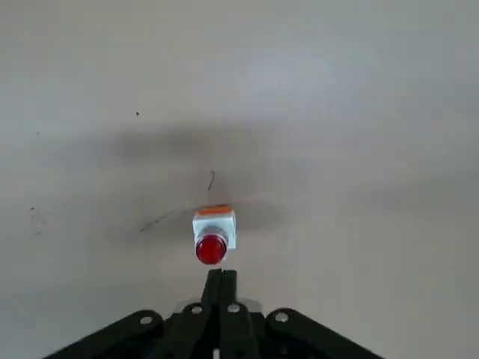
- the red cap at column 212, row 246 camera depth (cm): 23.0
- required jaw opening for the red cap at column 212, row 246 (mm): 23
